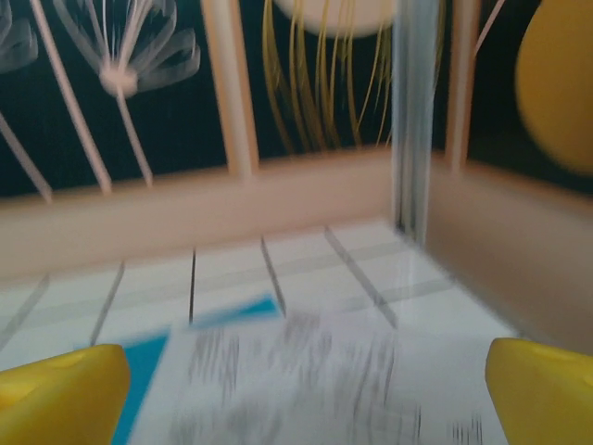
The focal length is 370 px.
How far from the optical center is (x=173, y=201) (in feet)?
1.69

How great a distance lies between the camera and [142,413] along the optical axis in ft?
0.94

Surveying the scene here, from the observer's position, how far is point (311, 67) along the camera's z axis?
50.4 centimetres

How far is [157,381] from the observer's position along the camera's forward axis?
315mm

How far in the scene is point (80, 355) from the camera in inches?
3.24

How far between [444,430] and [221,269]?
0.32 metres

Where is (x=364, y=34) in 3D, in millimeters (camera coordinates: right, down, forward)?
(95, -267, 507)

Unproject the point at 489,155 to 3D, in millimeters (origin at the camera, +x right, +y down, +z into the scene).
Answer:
(228, -84, 428)

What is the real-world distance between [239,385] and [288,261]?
0.21 metres

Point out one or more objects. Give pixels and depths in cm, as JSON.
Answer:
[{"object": "blurred white sheets", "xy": [324, 380], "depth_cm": 30.0}]

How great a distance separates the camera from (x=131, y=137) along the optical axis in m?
0.48

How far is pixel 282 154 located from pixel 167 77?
18.1 centimetres

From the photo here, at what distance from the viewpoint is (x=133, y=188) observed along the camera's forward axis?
49.8 cm

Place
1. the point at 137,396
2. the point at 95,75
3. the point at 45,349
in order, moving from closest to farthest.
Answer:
the point at 137,396, the point at 45,349, the point at 95,75

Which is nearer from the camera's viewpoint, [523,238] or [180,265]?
[523,238]

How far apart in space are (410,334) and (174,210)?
0.35 m

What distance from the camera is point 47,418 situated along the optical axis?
2.61 inches

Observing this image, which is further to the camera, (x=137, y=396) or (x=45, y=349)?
(x=45, y=349)
